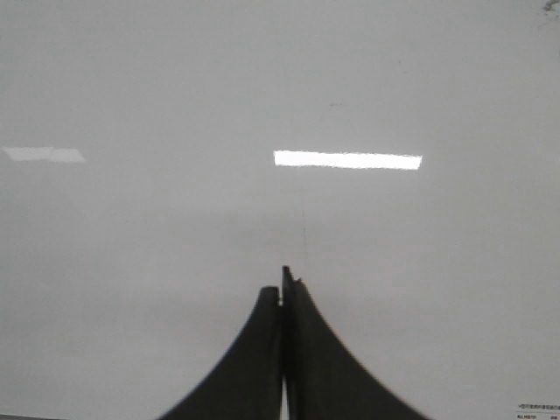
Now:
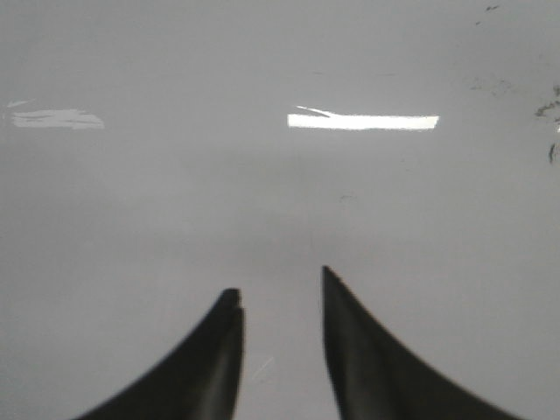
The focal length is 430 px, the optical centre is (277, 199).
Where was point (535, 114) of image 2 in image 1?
[543, 8]
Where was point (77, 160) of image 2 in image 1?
[29, 67]
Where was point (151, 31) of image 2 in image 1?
out of view
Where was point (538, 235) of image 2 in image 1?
[554, 145]
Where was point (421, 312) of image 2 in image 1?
[424, 240]
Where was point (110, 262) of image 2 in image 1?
[61, 186]
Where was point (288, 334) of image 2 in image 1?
[269, 271]
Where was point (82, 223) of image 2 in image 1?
[30, 141]
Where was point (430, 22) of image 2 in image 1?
out of view
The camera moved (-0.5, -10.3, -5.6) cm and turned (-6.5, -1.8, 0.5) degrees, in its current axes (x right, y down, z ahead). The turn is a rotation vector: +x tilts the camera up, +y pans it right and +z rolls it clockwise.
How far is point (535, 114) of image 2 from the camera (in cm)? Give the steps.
Match in image 1: (543, 8)
Lens distortion: small
Without the rotation = (543, 8) rotated by (6.5, 1.8, -0.5) degrees = (577, -61)
Disparity in y = -61 - 114 = -175 px
Pixels from centre = -61 - 199 = -260 px
Depth = (focal length * move down - pixels from centre * move ahead) / disparity = (430 * (-10.3) - (-260) * (-5.6)) / (-175) = (-4429 - 1456) / (-175) = -5885 / (-175) = 33.6 cm
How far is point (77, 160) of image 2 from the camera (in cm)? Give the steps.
Match in image 1: (29, 67)
Lens distortion: small
Without the rotation = (29, 67) rotated by (6.5, 1.8, -0.5) degrees = (35, 17)
Disparity in y = 17 - 160 = -143 px
Pixels from centre = 17 - 199 = -182 px
Depth = (focal length * move down - pixels from centre * move ahead) / disparity = (430 * (-10.3) - (-182) * (-5.6)) / (-143) = (-4429 - 1019.2) / (-143) = -5448.2 / (-143) = 38.1 cm
